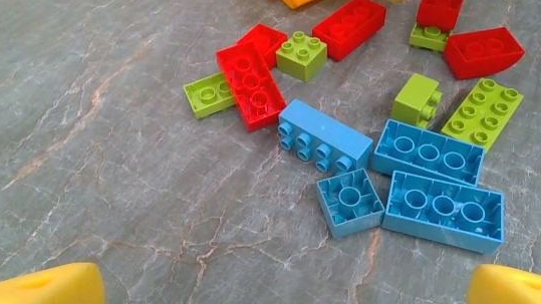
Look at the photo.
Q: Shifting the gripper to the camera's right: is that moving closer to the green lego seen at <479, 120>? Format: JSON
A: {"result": "yes"}
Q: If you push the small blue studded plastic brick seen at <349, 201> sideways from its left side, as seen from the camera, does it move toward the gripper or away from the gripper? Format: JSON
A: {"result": "away from the gripper"}
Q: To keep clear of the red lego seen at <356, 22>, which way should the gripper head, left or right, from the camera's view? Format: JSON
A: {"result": "left"}
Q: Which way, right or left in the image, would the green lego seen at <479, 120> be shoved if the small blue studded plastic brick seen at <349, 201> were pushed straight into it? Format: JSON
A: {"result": "right"}
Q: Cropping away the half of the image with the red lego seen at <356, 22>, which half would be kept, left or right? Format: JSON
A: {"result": "left"}
